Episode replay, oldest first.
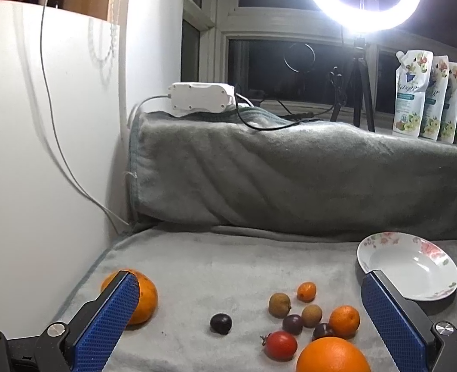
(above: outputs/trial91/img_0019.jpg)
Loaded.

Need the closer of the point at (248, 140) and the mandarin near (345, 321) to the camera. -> The mandarin near (345, 321)
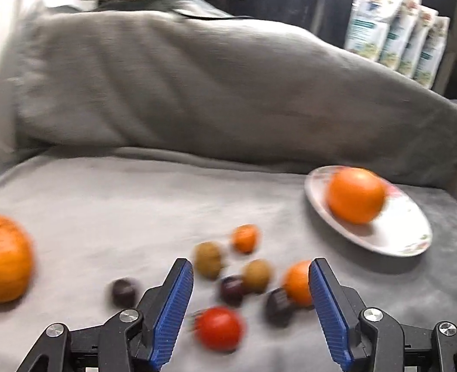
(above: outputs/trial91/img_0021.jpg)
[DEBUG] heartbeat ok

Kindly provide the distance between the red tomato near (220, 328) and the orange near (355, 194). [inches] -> 7.5 inches
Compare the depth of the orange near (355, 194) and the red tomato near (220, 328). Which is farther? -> The orange
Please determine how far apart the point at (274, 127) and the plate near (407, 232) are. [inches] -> 8.8 inches
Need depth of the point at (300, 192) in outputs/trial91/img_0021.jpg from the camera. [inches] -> 13.5 inches
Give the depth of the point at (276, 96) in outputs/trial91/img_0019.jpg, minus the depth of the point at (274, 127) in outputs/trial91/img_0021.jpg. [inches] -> 33.1 inches
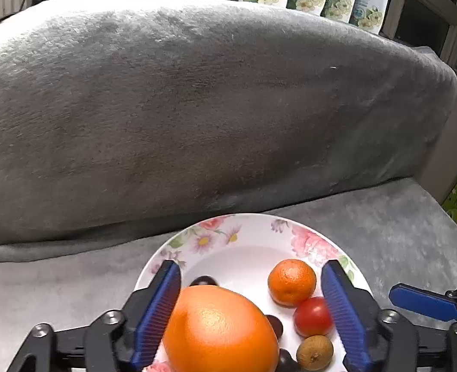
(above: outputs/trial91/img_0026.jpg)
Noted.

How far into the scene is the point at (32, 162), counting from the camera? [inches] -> 5.7 inches
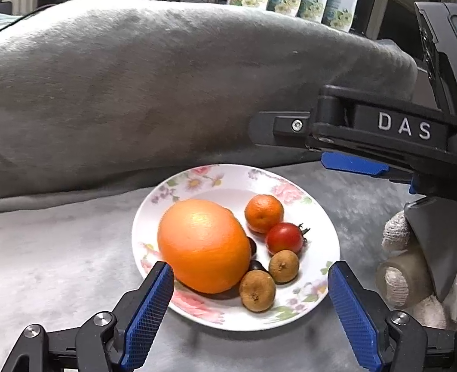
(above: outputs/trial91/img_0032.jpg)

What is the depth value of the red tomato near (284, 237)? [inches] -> 8.6 inches
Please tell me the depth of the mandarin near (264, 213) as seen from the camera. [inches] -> 9.3 inches
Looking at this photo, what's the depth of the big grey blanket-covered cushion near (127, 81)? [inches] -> 8.1 inches
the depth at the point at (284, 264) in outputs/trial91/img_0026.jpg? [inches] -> 7.4 inches
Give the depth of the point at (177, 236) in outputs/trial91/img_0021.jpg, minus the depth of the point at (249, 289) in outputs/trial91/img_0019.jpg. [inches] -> -3.7 inches
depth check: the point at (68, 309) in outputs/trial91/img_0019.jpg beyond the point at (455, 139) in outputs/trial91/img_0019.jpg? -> No
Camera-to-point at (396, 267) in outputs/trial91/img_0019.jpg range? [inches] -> 13.7 inches
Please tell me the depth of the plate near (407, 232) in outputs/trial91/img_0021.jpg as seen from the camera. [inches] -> 11.0 inches
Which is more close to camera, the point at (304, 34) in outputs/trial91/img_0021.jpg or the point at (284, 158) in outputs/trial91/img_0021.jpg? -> The point at (304, 34) in outputs/trial91/img_0021.jpg
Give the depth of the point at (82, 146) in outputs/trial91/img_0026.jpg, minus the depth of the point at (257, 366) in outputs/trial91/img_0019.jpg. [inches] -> -2.8 inches
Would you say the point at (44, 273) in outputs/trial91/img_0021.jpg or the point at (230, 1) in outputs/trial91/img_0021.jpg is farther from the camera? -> The point at (230, 1) in outputs/trial91/img_0021.jpg
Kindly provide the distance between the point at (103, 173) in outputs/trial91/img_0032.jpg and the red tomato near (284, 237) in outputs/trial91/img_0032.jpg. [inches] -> 7.7 inches
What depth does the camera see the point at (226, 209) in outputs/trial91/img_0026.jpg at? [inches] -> 9.8 inches
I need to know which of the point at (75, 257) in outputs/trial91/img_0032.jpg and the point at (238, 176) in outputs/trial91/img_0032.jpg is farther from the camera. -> The point at (238, 176) in outputs/trial91/img_0032.jpg
